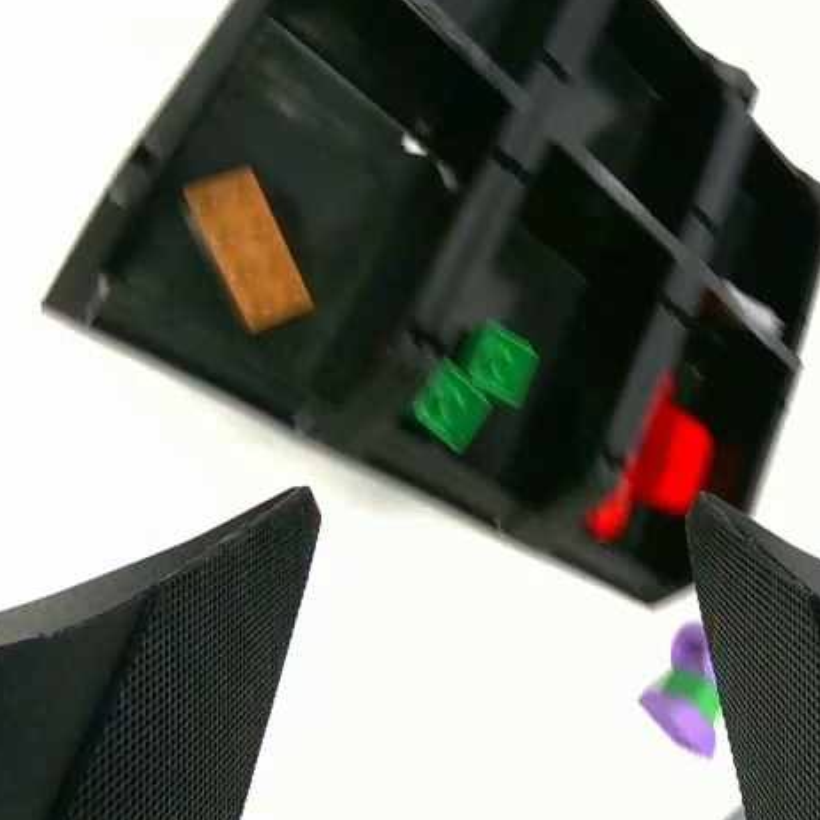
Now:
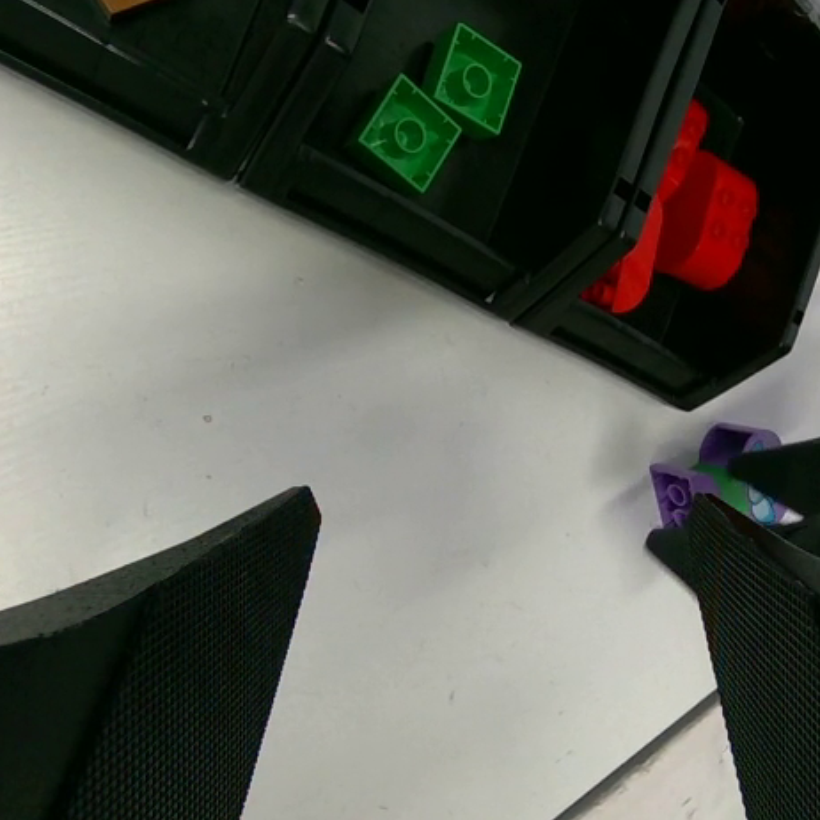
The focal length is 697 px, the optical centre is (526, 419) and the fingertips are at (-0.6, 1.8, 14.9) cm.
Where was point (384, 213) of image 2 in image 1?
[433, 467]
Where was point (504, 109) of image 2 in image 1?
[521, 385]
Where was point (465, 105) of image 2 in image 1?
[492, 383]
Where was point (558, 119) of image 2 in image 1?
[559, 387]
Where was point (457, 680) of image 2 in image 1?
out of view
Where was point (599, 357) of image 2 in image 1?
[587, 570]
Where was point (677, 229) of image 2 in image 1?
[648, 466]
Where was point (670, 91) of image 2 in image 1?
[646, 365]
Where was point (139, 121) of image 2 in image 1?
[261, 406]
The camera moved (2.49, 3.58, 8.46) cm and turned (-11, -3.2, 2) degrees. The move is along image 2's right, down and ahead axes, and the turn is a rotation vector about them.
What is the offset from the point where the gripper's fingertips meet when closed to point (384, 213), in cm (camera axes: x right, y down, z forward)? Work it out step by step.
In image 1: (433, 467)
Lens distortion: small
With the camera's turn undone = (433, 467) rotated by (11, 3.2, -2) degrees = (472, 335)
Parallax in y = 335 - 213 = 122 px
Pixels from centre = 335 - 419 = -84 px
Depth = (focal length * move down - pixels from centre * move ahead) / parallax = (697 * 3.58 - (-84) * 8.46) / 122 = (2495.26 - (-710.64)) / 122 = 3205.9 / 122 = 26.3 cm
Right of the camera = (x - centre x) * depth / focal length = (384 - 526) * 26.3 / 697 = -5.4 cm
Down from the camera = (y - centre y) * depth / focal length = (213 - 419) * 26.3 / 697 = -7.8 cm
Offset = (right, down, depth) - fingertips = (-5.4, -7.8, 26.3) - (-0.6, 1.8, 14.9) = (-4.8, -9.6, 11.4) cm
Would closing now pinch that exact spot? no
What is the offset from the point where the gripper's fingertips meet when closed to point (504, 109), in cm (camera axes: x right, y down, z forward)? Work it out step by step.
In image 1: (521, 385)
Lens distortion: small
With the camera's turn undone = (521, 385) rotated by (11, 3.2, -2) degrees = (557, 247)
Parallax in y = 247 - 109 = 138 px
Pixels from centre = 247 - 419 = -172 px
Depth = (focal length * move down - pixels from centre * move ahead) / parallax = (697 * 3.58 - (-172) * 8.46) / 138 = (2495.26 - (-1455.12)) / 138 = 3950.38 / 138 = 28.6 cm
Right of the camera = (x - centre x) * depth / focal length = (504 - 526) * 28.6 / 697 = -0.9 cm
Down from the camera = (y - centre y) * depth / focal length = (109 - 419) * 28.6 / 697 = -12.7 cm
Offset = (right, down, depth) - fingertips = (-0.9, -12.7, 28.6) - (-0.6, 1.8, 14.9) = (-0.3, -14.5, 13.7) cm
Would closing now pinch that exact spot? no
